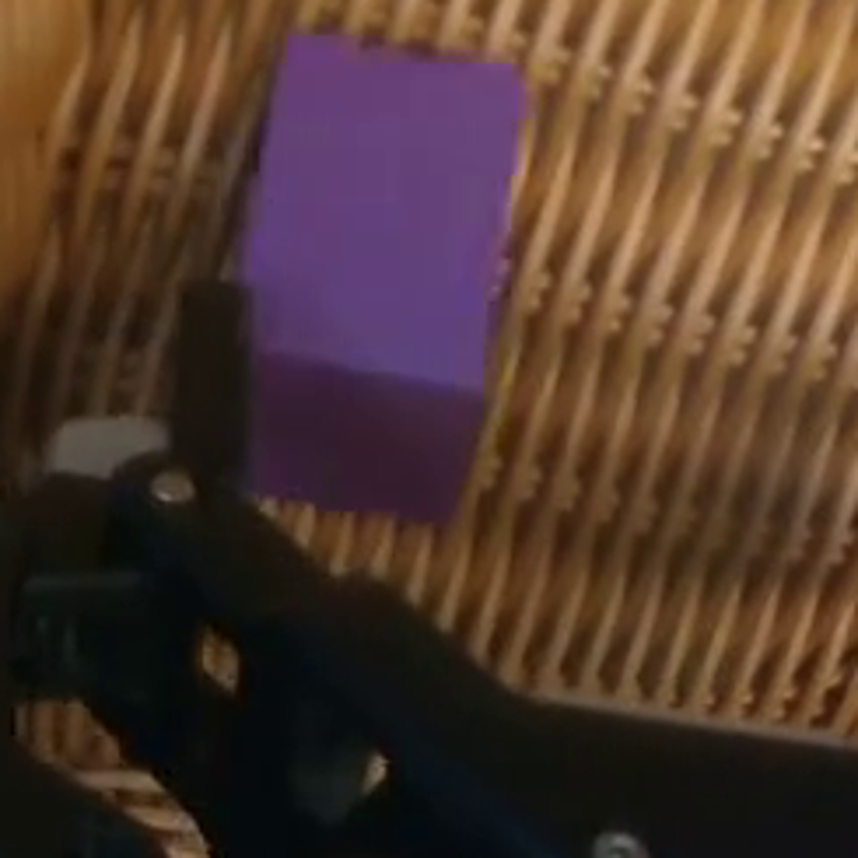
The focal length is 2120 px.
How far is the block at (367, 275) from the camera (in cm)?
26.4
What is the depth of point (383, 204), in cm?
24.7
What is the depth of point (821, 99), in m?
0.263
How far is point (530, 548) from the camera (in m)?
0.291
